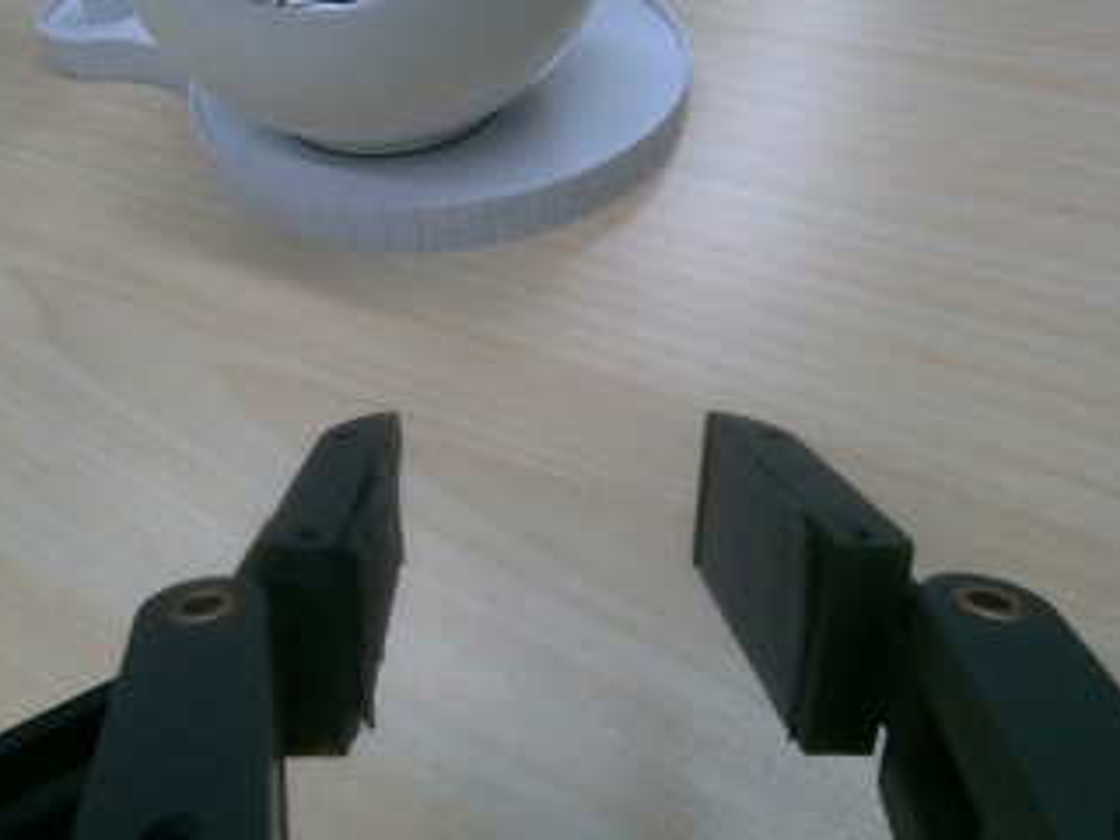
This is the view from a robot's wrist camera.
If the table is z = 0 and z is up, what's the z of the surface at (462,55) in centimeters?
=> 5.5 cm.
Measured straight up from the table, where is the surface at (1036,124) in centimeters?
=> 0.0 cm.
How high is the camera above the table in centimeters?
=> 14.5 cm.
